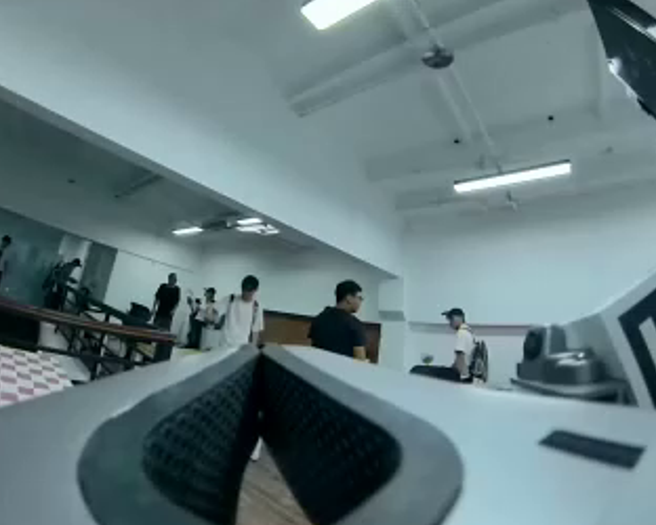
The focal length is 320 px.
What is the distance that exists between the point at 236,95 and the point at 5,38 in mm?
1932

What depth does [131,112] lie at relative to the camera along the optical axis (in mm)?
1739

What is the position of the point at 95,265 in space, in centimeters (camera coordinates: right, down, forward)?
(-528.8, 30.4, 615.6)

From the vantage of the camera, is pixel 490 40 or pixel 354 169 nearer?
pixel 490 40

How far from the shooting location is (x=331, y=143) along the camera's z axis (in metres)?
3.671

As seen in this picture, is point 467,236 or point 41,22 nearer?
point 41,22

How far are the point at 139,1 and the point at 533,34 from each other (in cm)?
333.5

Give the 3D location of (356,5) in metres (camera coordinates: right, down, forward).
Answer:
(0.220, -1.332, 1.350)

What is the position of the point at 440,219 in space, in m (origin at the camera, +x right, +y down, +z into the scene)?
(1.746, -0.618, 4.924)

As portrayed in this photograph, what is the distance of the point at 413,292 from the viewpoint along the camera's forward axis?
4944 millimetres

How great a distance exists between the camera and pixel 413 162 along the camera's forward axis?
3999 mm

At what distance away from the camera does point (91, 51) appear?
4.732 ft

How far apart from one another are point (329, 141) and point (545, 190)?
3.076 m

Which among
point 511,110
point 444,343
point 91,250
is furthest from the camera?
point 91,250

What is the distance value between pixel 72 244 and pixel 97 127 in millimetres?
5951

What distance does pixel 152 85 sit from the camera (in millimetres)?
1853

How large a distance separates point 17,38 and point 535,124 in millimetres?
4777

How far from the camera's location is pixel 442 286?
188.32 inches

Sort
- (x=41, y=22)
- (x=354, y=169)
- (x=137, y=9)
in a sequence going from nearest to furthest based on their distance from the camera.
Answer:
(x=41, y=22)
(x=137, y=9)
(x=354, y=169)

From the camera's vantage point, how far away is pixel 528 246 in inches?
169.77

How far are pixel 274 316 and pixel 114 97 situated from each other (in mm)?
5147

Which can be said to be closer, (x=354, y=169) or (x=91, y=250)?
(x=354, y=169)

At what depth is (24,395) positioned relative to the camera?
2.711 ft
